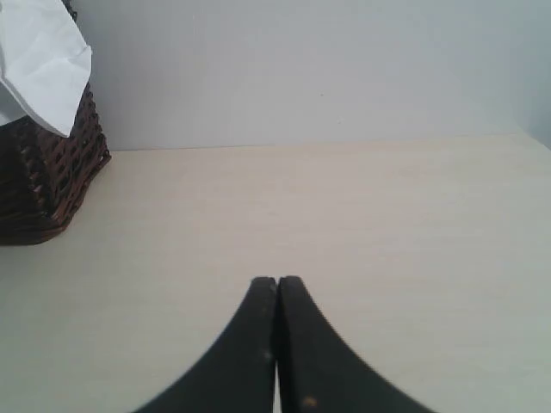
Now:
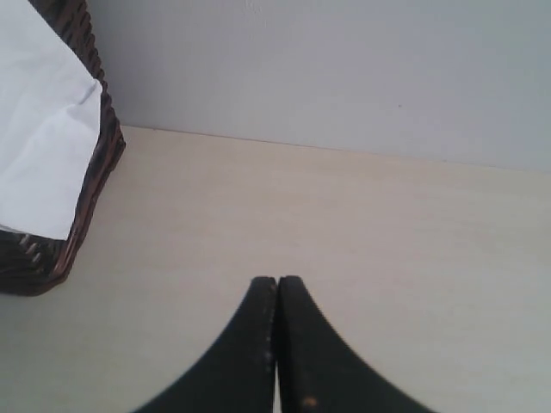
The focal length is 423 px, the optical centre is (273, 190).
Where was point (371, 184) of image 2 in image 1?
[316, 161]
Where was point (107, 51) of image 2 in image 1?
[95, 83]
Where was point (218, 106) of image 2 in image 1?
[184, 119]
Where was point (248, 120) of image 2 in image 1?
[210, 129]
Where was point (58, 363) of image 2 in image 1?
[57, 280]
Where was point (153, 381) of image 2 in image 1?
[140, 281]
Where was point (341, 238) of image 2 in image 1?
[294, 191]
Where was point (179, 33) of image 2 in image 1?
[148, 59]
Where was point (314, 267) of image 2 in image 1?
[273, 208]
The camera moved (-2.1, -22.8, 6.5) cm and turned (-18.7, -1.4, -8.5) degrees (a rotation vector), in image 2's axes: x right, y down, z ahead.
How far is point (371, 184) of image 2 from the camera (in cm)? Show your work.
Same point in image 1: (316, 161)
Lens distortion: small
Without the rotation = (316, 161) rotated by (18.7, 1.4, 8.5) degrees = (345, 22)
Shift in y = 22 - 184 = -162 px
Pixels from centre = 22 - 190 = -168 px
Depth = (focal length * move down - pixels from centre * move ahead) / shift = (423 * (-22.8) - (-168) * 6.5) / (-162) = (-9644.4 - (-1092)) / (-162) = -8552.4 / (-162) = 52.8 cm
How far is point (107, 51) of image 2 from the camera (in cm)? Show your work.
Same point in image 1: (95, 83)
Lens distortion: small
Without the rotation = (95, 83) rotated by (18.7, 1.4, 8.5) degrees = (111, -112)
Shift in y = -112 - 51 = -163 px
Pixels from centre = -112 - 190 = -302 px
Depth = (focal length * move down - pixels from centre * move ahead) / shift = (423 * (-22.8) - (-302) * 6.5) / (-163) = (-9644.4 - (-1963)) / (-163) = -7681.4 / (-163) = 47.1 cm
